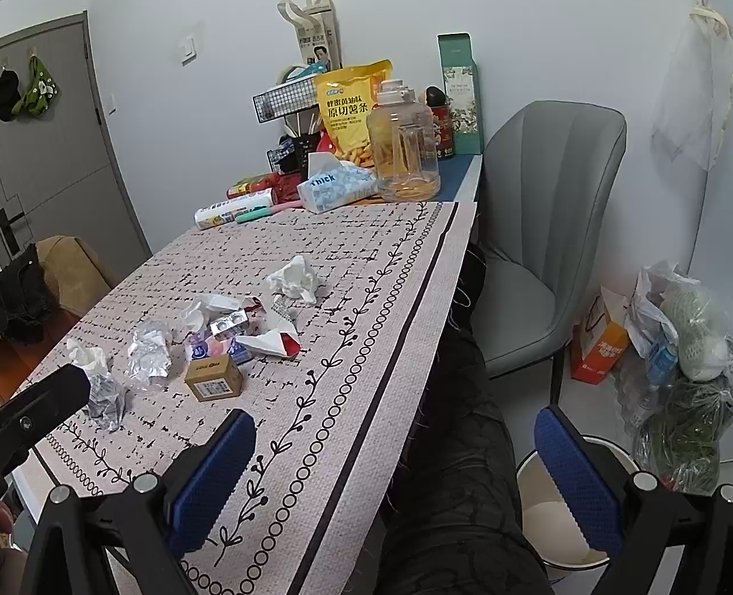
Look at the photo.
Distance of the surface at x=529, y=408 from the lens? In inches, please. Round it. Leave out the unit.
39
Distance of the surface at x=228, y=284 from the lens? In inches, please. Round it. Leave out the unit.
20
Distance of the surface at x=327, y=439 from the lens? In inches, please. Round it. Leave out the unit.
10
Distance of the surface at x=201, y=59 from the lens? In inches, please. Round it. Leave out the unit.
42
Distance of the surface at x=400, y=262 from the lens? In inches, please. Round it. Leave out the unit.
18
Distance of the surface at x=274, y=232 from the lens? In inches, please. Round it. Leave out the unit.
25
